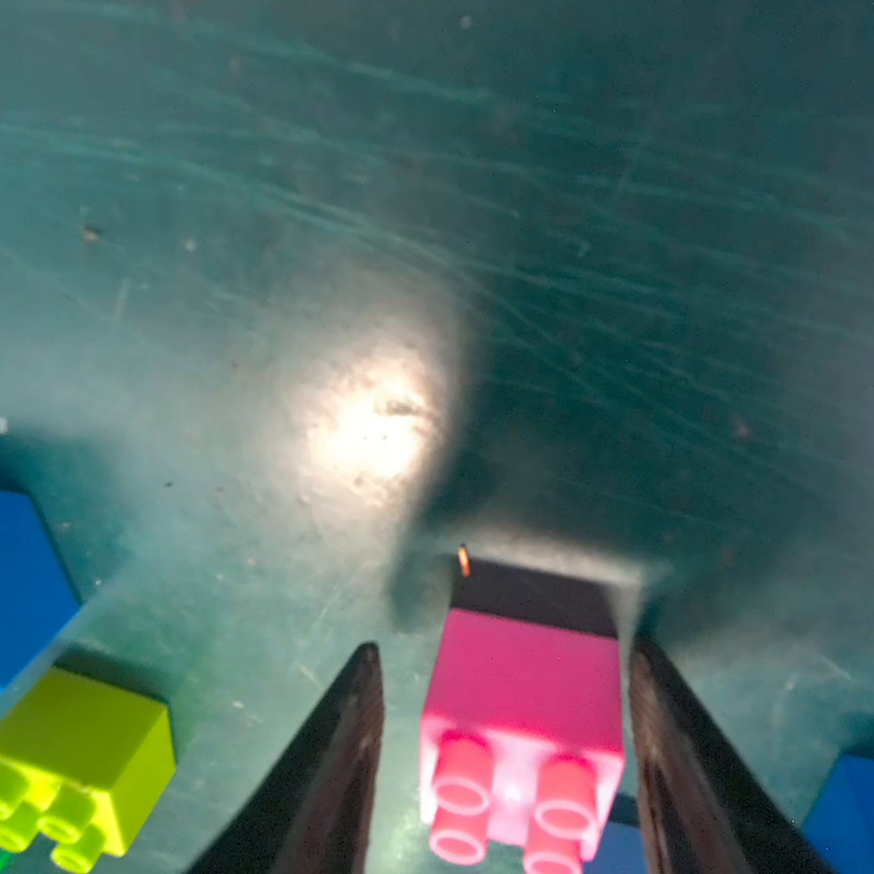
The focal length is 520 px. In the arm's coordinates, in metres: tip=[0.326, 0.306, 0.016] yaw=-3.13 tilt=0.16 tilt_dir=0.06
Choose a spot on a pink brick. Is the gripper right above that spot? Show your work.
Pink brick: pixel (520, 695)
Spot straight below the gripper: (518, 701)
Offset right in the image ≈ 0.000 m
Offset up in the image ≈ 0.014 m
Image right, in the arm's axes = (cos(yaw), sin(yaw)) = (cos(-3.13), sin(-3.13)) = (-1.000, -0.012)
Image up, in the arm's axes = (-sin(yaw), cos(yaw)) = (0.012, -1.000)
Move = offset right × image right + offset up × image up = 0.000 × (-1.000, -0.012) + 0.014 × (0.012, -1.000) = (0.000, -0.014) m
Target = tip + move = (0.326, 0.306) + (0.000, -0.014) = (0.326, 0.292) m
Distance to move = √(0.000² + (-0.014)²) = 0.014 m
Lined up (within 0.02 m)? 0.014 < 0.02, so yes
